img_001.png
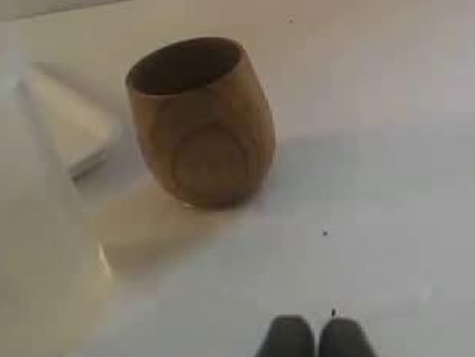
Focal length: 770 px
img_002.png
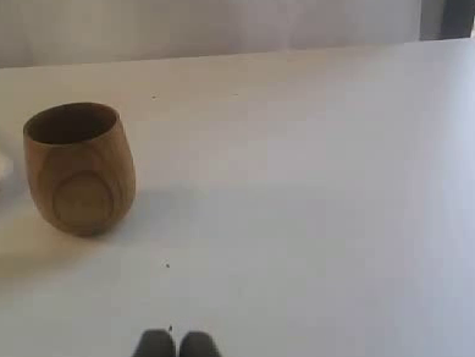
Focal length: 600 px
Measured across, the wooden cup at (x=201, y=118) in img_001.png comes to 7.9 centimeters.
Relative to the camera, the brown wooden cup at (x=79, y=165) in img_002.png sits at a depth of 42.0 centimeters.
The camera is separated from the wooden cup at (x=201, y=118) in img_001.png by 42.3 centimeters.
